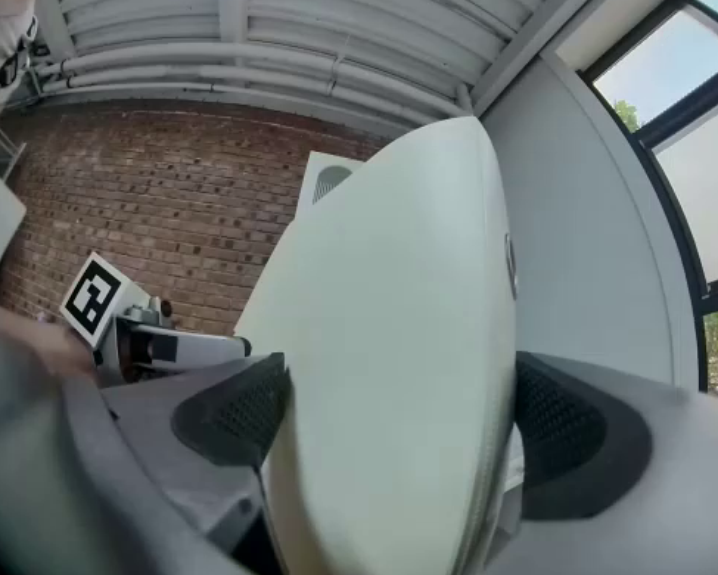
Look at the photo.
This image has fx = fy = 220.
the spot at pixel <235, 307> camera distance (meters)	1.072
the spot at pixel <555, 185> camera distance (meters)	0.790
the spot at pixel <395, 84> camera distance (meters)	1.036
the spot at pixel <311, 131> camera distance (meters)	1.357
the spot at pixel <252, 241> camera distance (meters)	1.141
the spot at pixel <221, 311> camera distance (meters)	1.053
